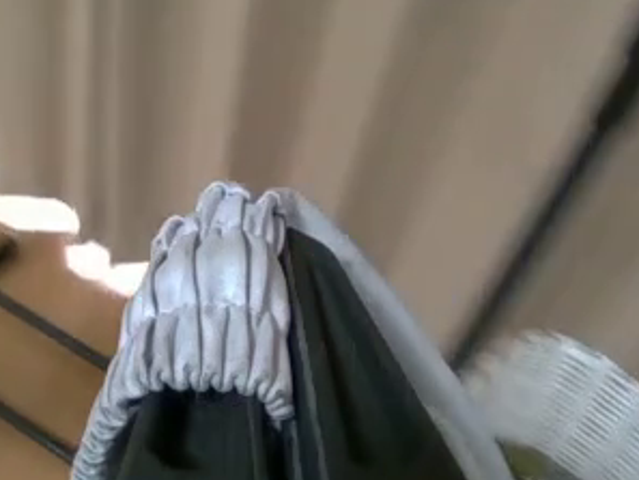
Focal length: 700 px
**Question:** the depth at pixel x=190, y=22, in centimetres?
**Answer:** 83.9 centimeters

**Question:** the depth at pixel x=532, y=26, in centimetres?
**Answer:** 69.6 centimeters

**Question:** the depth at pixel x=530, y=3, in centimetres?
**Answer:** 68.4 centimeters

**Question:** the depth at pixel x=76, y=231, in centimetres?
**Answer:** 114.2 centimeters

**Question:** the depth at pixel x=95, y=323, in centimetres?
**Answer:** 105.5 centimeters

